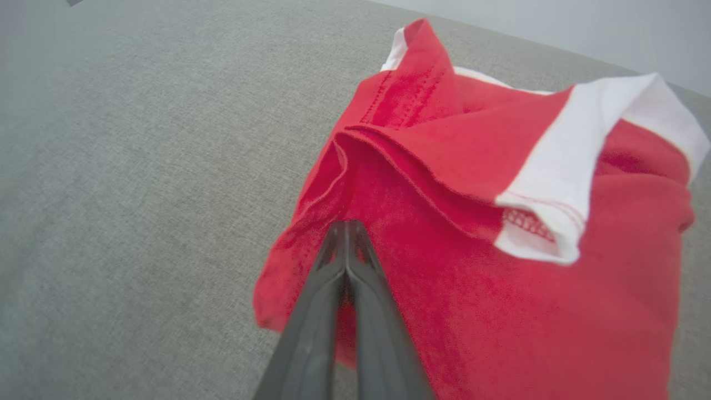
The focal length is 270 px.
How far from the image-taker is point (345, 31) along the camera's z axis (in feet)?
0.799

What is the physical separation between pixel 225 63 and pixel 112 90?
0.093 meters

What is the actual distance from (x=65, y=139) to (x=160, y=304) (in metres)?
0.162

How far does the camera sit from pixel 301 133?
182 mm

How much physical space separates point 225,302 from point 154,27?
29.0cm

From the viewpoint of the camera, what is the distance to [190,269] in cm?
14.7

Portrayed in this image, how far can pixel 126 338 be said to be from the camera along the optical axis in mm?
136

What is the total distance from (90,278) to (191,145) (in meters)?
0.098

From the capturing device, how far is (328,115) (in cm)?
18.8

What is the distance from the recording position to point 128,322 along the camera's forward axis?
5.46 inches

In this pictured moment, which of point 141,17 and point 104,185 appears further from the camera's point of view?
point 141,17

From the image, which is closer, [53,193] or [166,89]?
[53,193]

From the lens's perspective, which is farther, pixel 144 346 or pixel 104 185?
pixel 104 185

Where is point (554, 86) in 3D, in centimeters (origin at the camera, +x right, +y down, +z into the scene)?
(15.4, -10.4, 20.8)

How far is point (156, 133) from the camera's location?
0.188 metres

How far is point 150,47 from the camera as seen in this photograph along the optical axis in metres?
0.239

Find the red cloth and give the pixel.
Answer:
(499, 311)

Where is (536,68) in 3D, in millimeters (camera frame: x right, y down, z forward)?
(149, -126, 222)
